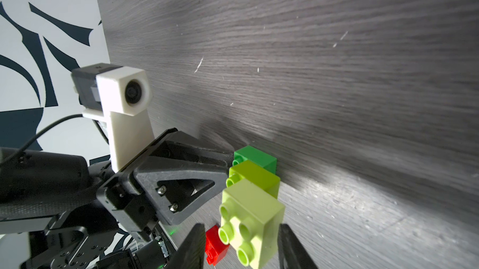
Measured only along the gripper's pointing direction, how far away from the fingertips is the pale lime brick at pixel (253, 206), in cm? 0.8 cm
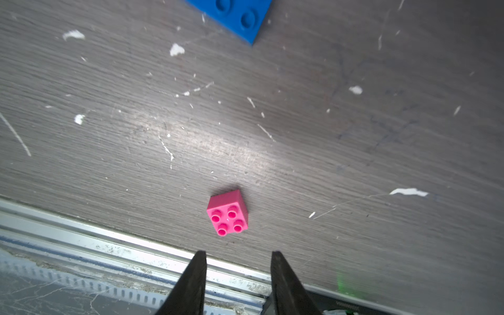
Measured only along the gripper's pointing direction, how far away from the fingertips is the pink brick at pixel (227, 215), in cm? 5.9 cm
